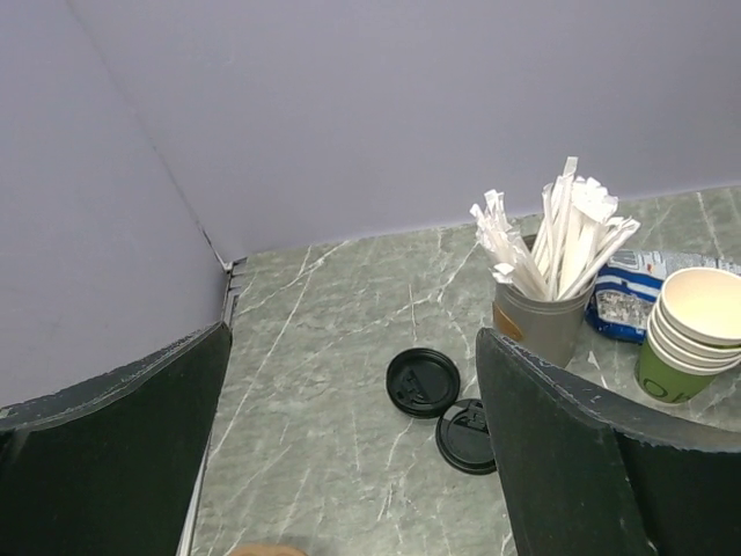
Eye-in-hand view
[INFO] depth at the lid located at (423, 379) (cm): 58
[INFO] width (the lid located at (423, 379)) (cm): 9
